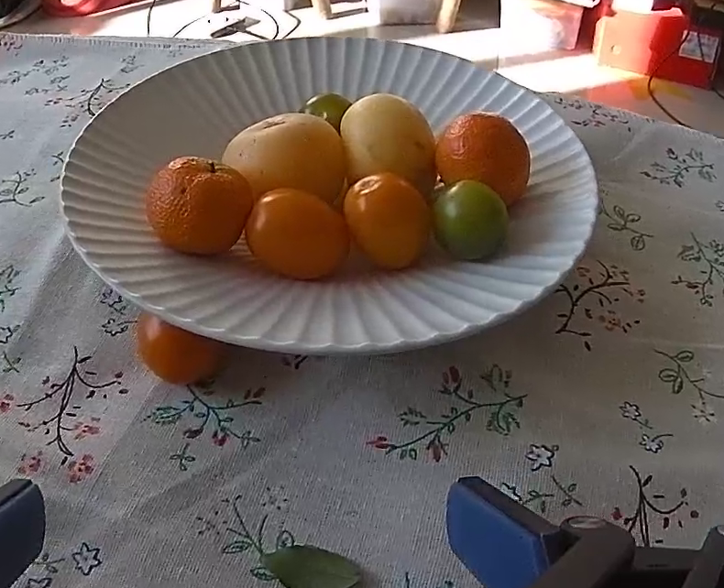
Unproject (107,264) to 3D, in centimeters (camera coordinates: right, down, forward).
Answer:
(-8.2, -1.0, 21.1)

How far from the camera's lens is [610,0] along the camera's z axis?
1.065 m

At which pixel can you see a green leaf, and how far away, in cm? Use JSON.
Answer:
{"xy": [313, 572], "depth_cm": 18.2}

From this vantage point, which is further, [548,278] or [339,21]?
[339,21]

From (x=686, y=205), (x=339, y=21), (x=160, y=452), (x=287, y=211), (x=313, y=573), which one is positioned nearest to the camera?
(x=313, y=573)

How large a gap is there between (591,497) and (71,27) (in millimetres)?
1388

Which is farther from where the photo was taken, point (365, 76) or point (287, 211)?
point (365, 76)

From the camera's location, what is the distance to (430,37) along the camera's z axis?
46.21 inches

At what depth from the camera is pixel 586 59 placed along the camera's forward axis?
1140 mm

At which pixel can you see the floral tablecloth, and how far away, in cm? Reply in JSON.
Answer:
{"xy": [710, 421], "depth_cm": 22.4}

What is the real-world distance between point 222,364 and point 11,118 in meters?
0.229

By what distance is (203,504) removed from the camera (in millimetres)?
197

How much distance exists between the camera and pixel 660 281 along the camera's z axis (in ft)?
0.902

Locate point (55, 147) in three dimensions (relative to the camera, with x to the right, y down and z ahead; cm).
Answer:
(-15.6, -7.8, 32.4)

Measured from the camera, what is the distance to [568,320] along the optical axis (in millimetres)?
254

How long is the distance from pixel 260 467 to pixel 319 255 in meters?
0.076

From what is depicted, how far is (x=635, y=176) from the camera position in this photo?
329 millimetres

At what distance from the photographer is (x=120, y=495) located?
194 millimetres

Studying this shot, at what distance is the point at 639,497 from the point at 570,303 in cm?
8.5
